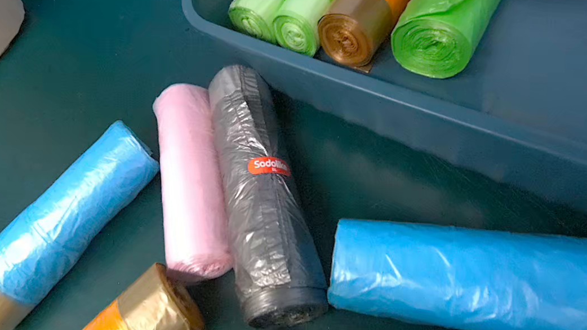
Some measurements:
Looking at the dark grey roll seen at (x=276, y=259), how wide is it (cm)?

4.1 centimeters

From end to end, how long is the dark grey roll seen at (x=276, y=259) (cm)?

15.9 centimeters

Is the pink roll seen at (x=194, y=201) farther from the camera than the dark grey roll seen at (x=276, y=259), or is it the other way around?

the pink roll

